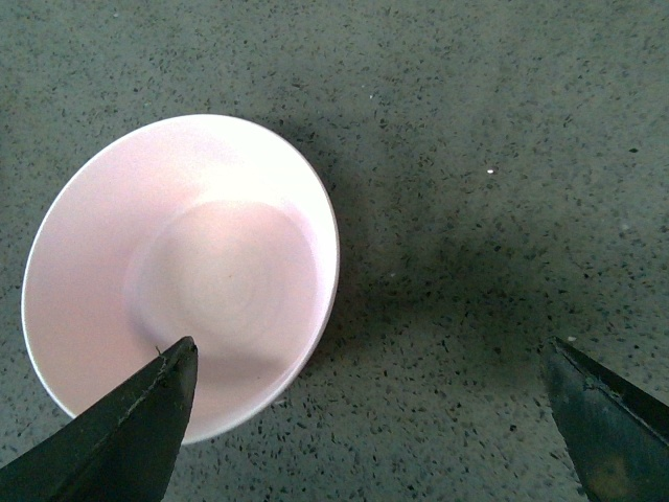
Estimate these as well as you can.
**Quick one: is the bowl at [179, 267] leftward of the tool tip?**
Yes

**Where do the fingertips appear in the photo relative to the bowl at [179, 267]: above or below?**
Below

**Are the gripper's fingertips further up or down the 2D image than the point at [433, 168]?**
Down

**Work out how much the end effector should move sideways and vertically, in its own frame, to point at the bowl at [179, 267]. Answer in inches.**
Left by 3 in / down by 1 in

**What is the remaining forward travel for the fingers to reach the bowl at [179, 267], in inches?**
3 in

